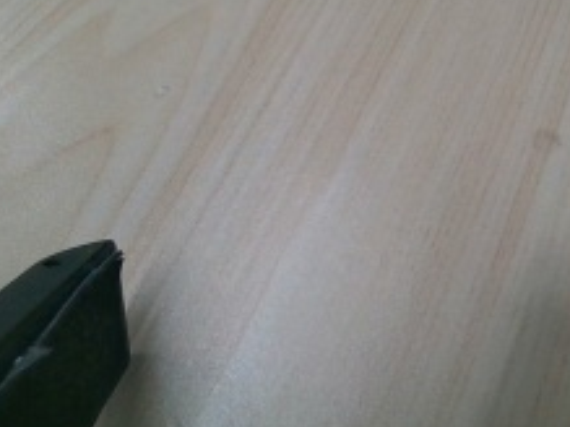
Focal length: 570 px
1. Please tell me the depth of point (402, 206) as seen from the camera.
The camera is 11.4 cm from point (402, 206).
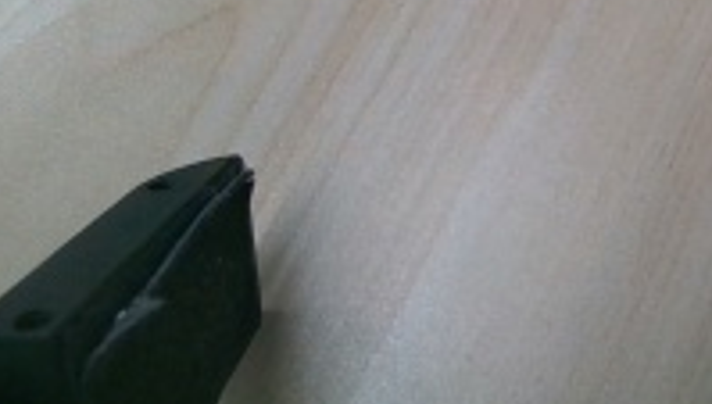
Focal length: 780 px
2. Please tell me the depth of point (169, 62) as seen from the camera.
The camera is 12.8 cm from point (169, 62).
